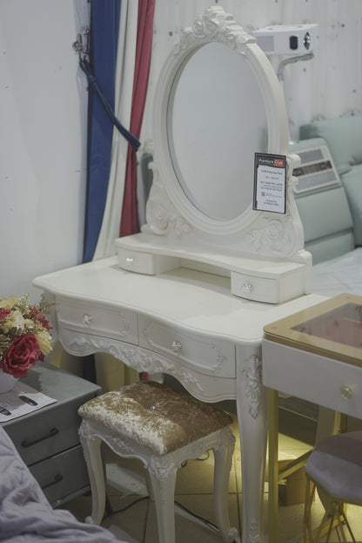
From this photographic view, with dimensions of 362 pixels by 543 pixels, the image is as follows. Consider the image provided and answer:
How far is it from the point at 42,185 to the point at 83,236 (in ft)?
0.93

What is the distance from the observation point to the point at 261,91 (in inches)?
77.1

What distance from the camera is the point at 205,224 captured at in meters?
2.22

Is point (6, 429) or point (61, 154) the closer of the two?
point (6, 429)

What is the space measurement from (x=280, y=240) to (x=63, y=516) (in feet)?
3.50

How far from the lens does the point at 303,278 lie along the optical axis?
2045 millimetres

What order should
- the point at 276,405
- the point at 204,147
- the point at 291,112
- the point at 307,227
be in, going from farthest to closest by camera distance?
1. the point at 291,112
2. the point at 307,227
3. the point at 204,147
4. the point at 276,405

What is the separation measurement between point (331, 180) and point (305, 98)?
0.63m

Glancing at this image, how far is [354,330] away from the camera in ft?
5.61

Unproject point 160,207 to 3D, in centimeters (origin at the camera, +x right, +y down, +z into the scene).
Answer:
(-7, -23, 238)

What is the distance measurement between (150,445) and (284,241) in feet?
2.44

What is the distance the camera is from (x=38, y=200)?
242 cm

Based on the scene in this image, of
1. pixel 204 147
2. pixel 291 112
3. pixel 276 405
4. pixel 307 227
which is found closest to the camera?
pixel 276 405

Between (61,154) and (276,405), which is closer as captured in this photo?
(276,405)

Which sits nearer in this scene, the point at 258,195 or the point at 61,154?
the point at 258,195

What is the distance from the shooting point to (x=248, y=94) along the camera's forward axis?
2.03m

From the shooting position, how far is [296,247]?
2018 millimetres

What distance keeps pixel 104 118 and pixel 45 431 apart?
3.92 ft

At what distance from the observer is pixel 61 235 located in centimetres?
252

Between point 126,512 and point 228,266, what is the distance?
3.05ft

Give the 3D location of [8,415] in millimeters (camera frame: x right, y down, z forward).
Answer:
(-513, 427, 1937)

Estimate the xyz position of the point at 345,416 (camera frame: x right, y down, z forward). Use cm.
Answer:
(53, 46, 208)

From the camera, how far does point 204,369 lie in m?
1.87
